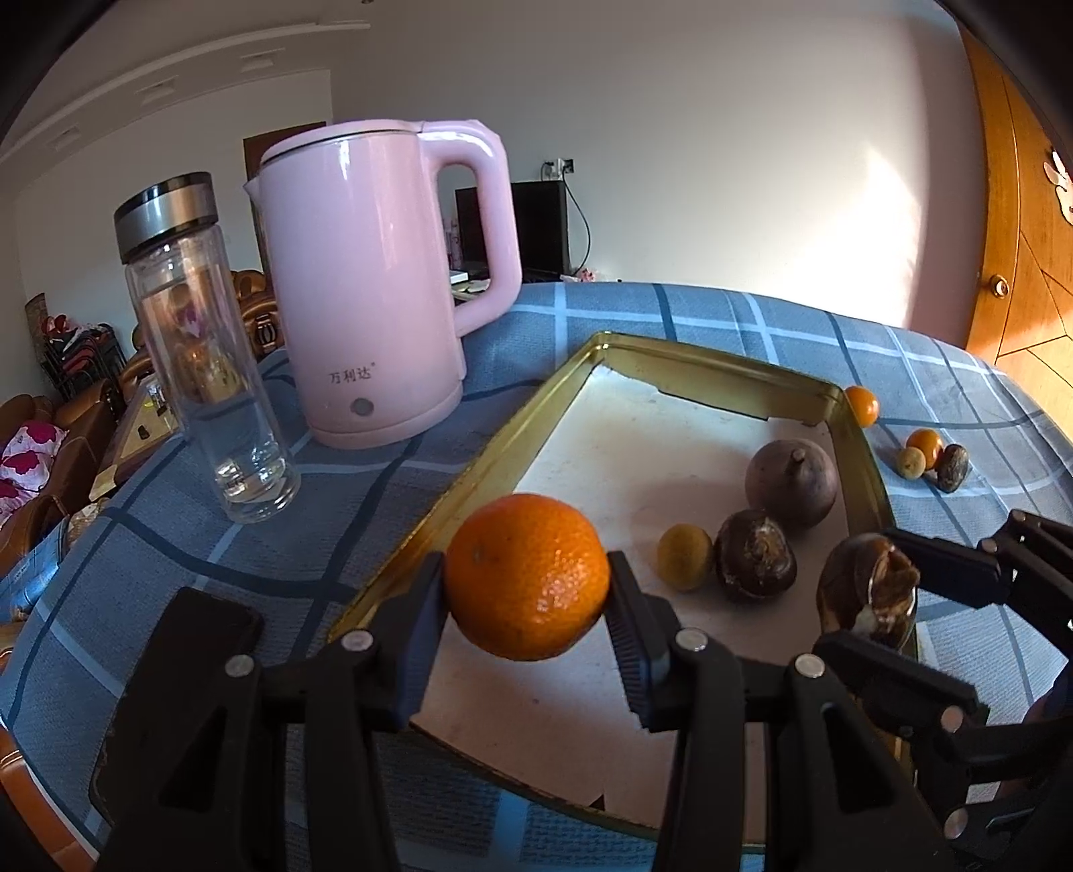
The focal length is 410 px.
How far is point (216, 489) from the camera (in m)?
0.208
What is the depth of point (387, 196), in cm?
20.9
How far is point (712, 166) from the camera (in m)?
1.062
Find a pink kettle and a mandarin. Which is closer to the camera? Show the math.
Pink kettle: at (383, 282), depth ≈ 23.6 cm
Mandarin: at (527, 575), depth ≈ 9.2 cm
Depths: 9.2 < 23.6
Answer: mandarin
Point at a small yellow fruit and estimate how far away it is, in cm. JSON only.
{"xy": [685, 557], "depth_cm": 16.1}
